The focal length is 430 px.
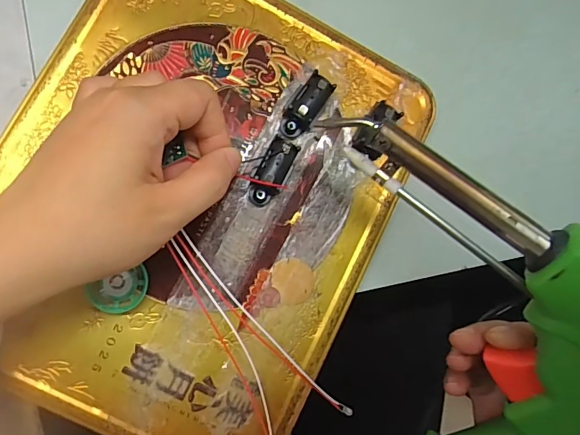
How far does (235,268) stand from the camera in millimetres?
220

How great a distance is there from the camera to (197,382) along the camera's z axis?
8.37 inches

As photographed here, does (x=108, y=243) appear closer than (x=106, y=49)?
Yes

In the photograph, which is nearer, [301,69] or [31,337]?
[31,337]

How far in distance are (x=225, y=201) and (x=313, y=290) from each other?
0.07 meters

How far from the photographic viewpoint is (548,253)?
0.551ft

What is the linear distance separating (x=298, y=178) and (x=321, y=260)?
0.147ft

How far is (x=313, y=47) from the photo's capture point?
0.785 feet

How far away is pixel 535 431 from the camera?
194mm

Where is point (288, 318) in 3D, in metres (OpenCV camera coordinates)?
(-0.001, 0.052, 0.225)

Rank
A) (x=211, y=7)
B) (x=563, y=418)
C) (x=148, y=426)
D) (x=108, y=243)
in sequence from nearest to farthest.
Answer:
(x=108, y=243) < (x=563, y=418) < (x=148, y=426) < (x=211, y=7)

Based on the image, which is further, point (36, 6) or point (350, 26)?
point (350, 26)

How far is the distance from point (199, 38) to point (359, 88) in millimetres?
90

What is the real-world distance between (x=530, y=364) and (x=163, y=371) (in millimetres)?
165

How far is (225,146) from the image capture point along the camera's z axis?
0.20m

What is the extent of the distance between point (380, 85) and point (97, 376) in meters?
0.21

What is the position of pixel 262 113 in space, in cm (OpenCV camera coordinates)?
(-1.5, -5.5, 22.9)

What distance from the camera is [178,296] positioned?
0.22 m

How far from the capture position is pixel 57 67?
0.21 m

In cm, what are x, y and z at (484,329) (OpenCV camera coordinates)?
(8.9, 5.1, 20.3)

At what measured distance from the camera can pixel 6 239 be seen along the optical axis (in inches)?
5.86

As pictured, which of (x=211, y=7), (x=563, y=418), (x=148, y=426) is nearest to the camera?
(x=563, y=418)

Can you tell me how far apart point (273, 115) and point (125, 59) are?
0.263 ft
